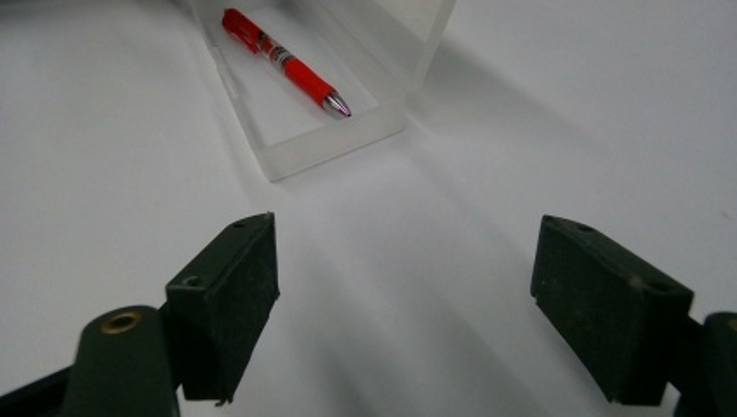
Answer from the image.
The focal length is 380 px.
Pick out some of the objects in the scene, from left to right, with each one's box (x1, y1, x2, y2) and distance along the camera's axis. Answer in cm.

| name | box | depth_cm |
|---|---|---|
| white plastic box | [189, 0, 455, 181] | 19.3 |
| red pen | [222, 9, 351, 118] | 23.4 |

